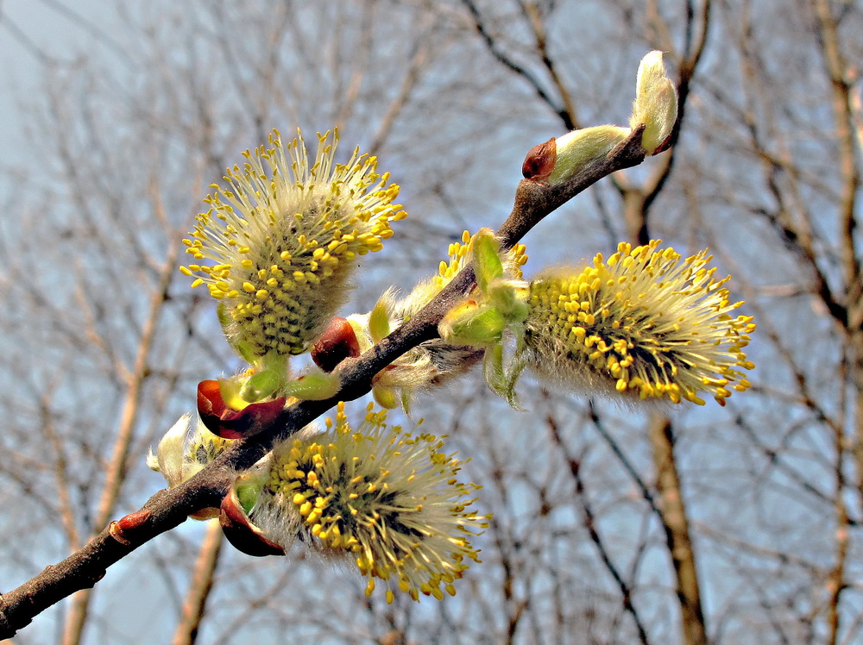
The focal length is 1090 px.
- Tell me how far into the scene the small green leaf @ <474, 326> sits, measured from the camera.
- 6 inches
